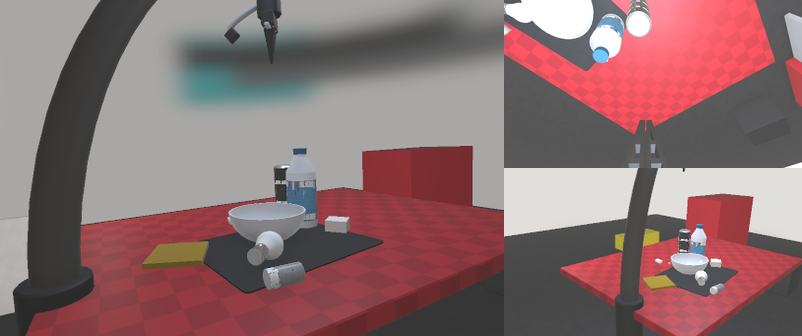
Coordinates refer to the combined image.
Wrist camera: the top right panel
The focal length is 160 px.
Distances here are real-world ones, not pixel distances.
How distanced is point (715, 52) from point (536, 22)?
51.2 centimetres

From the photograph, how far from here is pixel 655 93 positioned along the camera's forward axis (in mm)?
625

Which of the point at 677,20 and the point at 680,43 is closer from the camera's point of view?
the point at 677,20

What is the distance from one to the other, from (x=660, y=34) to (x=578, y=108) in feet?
5.586

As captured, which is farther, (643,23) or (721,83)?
(721,83)

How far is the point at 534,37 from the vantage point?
18.05 inches

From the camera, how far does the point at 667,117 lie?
28.46 inches

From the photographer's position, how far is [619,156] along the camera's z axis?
2.607 metres

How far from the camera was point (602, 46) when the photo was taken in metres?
0.322

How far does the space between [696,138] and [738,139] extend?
681mm

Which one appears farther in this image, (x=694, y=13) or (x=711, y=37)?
(x=711, y=37)

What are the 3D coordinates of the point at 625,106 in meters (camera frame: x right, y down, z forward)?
(-0.114, 0.094, 0.663)

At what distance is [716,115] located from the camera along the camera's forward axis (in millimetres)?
2086

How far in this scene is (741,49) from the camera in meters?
0.527

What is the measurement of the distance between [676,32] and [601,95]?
0.360 metres

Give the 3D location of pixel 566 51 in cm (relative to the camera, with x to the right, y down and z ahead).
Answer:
(-26.8, -10.0, 49.0)

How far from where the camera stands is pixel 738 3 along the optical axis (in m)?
0.436
